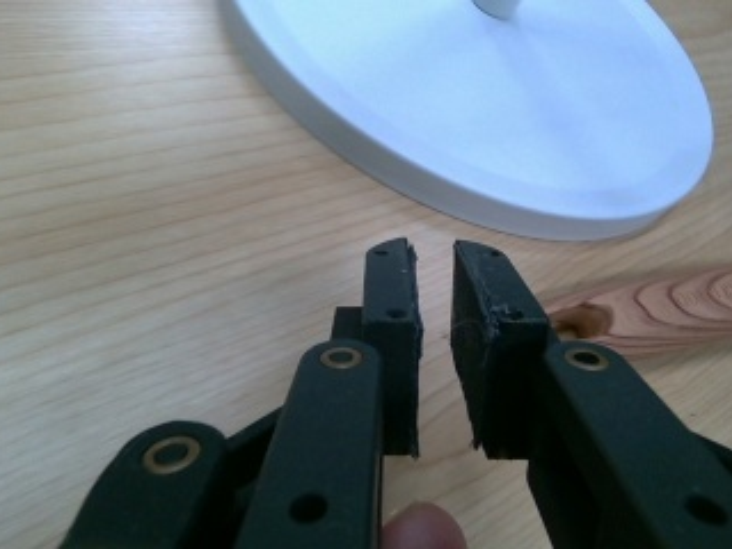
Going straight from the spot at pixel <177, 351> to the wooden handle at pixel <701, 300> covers 142mm.
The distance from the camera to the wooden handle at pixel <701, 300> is 141mm.
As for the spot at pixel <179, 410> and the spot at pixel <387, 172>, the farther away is the spot at pixel <387, 172>.
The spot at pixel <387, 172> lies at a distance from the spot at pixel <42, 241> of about 85mm.
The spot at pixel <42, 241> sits 108mm from the camera.
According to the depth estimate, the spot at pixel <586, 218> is 147mm from the camera.
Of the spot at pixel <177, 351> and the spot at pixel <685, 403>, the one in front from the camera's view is the spot at pixel <177, 351>.
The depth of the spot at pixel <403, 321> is 74mm.
